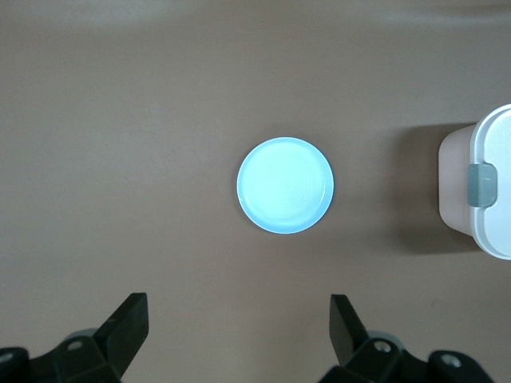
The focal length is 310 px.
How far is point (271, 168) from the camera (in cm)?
60.4
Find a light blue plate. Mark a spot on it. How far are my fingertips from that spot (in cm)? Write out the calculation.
Where the fingertips would meet: pixel (238, 311), depth ≈ 16.4 cm
Light blue plate: pixel (284, 175), depth ≈ 60.6 cm
Ahead = object depth - fingertip depth = 60.6 - 16.4 = 44.2 cm
Right of the fingertips ≈ 6.2 cm
Down from the fingertips ≈ -9.9 cm
Straight-line distance = sqrt(ahead^2 + right^2 + down^2) = sqrt(44.2^2 + 6.2^2 + (-9.9)^2) = 45.7 cm
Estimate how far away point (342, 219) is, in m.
0.62
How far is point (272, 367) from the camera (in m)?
0.64
